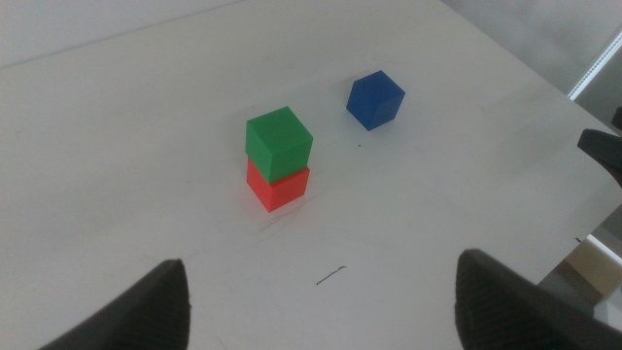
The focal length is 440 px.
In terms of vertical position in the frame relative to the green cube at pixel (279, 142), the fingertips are further down.
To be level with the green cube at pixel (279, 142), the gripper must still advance 32 cm.
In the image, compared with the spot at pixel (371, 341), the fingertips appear higher.
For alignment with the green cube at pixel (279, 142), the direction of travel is left.
